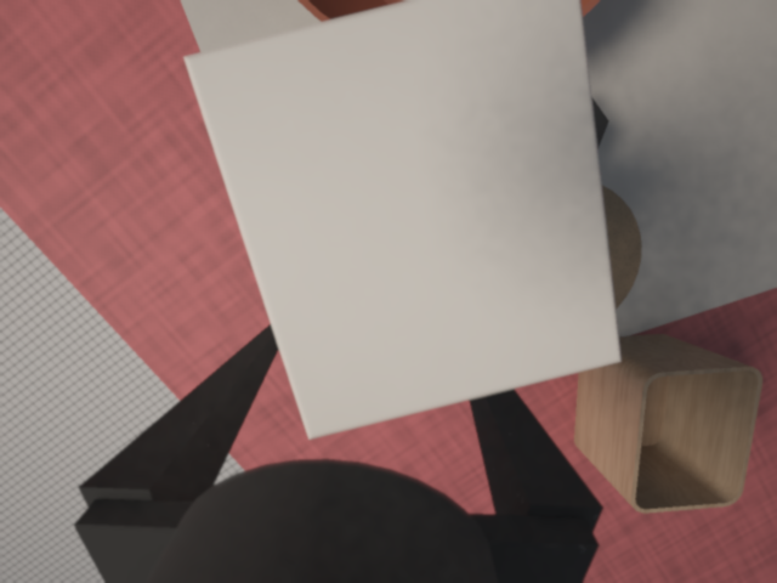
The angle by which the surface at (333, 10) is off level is 52°.
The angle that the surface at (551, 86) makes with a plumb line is 90°.
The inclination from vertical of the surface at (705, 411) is 0°.
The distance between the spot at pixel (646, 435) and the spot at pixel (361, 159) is 287 mm.
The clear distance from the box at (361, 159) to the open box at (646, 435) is 108 mm.
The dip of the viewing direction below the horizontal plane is 79°.
